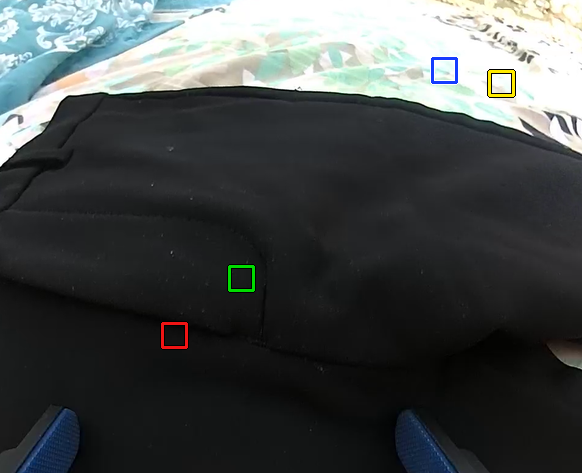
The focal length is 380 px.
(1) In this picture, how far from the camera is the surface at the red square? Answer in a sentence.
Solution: That's 10.4 cm.
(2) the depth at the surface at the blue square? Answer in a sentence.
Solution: I'd say 34.2 cm.
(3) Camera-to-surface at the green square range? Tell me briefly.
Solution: Roughly 10.9 cm.
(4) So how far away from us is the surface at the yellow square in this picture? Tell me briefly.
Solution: Around 33.6 cm.
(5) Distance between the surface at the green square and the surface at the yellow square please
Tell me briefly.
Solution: Close to 38.0 cm.
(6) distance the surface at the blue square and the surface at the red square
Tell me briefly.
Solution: Approximately 37.1 cm.
